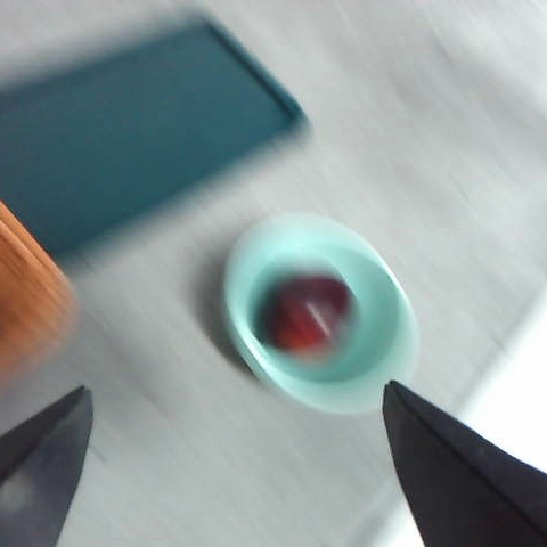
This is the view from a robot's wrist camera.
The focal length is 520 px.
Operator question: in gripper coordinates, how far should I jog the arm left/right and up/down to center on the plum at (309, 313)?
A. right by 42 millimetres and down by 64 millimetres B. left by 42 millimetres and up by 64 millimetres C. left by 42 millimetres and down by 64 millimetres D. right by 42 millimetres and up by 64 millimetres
A

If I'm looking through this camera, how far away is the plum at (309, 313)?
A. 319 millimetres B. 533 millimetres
A

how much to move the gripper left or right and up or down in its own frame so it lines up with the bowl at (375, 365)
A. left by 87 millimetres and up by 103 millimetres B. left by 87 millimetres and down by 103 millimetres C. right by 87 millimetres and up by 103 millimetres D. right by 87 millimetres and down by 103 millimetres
D

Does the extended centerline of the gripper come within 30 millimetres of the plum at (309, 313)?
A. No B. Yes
A

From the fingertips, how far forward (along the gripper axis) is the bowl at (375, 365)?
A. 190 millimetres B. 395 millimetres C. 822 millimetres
A

